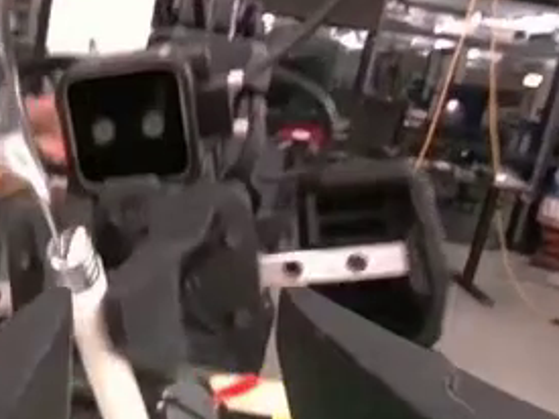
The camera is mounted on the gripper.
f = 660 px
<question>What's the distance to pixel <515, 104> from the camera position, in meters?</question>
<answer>4.860 m.</answer>
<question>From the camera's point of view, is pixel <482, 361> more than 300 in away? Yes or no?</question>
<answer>No.</answer>
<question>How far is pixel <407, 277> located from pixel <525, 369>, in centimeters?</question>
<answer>362.6 cm.</answer>
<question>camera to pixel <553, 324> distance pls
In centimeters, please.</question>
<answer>448.7 cm.</answer>
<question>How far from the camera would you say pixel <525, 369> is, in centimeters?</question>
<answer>357.8 cm.</answer>
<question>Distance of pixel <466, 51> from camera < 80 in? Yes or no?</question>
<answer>No.</answer>
